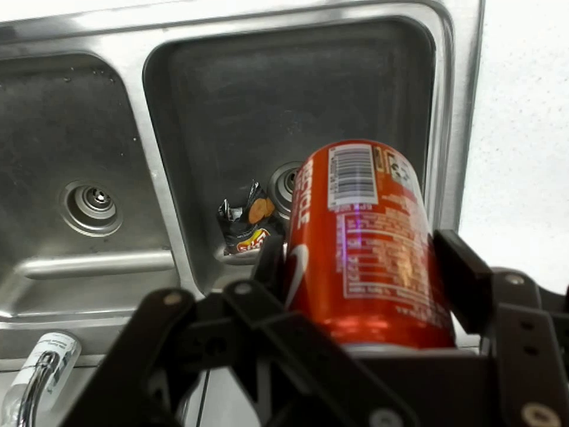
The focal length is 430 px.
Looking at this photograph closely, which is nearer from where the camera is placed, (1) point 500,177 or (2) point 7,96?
(1) point 500,177

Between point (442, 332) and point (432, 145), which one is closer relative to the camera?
point (442, 332)

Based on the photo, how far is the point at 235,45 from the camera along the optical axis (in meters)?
0.619

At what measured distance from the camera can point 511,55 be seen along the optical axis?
510mm

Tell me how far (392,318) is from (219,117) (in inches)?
23.77

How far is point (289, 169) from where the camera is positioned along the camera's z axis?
29.43 inches

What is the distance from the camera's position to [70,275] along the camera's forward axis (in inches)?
31.91

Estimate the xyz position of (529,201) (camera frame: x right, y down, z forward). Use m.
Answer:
(0.345, -0.016, 0.614)

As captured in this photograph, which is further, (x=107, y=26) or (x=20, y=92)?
(x=20, y=92)

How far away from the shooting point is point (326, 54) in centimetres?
62.8

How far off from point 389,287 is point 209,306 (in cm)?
5.1

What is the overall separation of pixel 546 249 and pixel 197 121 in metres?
0.568

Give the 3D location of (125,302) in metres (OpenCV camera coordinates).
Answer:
(-0.278, 0.155, 0.753)

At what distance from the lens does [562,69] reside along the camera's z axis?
517 mm

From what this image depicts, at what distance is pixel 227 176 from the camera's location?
0.737 metres

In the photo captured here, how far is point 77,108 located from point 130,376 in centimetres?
68.9

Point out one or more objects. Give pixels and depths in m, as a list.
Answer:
- can (357,238): 0.137 m

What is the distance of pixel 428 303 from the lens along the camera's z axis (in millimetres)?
127
